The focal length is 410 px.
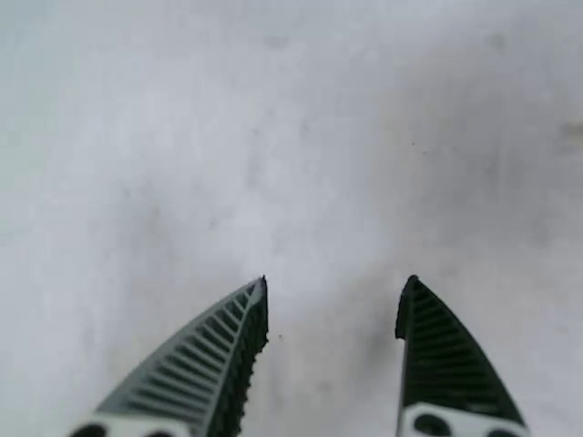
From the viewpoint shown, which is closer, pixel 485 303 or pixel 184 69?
pixel 485 303

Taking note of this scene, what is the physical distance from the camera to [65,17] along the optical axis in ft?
0.74

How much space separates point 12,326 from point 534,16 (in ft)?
0.84

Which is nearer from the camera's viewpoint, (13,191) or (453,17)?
(453,17)

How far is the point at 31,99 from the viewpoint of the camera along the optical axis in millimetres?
224

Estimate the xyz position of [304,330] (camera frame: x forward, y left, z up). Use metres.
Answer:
(0.147, -0.005, -0.040)

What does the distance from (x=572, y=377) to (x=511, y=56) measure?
0.335 ft

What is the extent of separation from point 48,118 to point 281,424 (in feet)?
0.62

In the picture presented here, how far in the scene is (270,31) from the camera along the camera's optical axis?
0.17 metres

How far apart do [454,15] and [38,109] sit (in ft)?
0.68

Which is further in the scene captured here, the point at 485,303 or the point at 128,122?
the point at 128,122

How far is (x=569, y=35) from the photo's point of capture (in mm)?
133

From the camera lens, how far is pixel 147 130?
0.19 meters

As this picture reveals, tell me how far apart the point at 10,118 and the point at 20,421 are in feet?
0.51

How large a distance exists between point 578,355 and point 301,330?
8.4 centimetres

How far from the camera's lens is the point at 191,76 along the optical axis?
0.614ft

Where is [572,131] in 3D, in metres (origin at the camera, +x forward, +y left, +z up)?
(0.128, -0.087, 0.027)

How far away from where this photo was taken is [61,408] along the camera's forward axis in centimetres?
18.0

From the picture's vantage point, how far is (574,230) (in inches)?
4.85

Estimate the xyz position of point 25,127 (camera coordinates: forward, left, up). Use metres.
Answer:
(0.221, 0.142, 0.050)

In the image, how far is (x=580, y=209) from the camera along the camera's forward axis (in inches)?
4.84
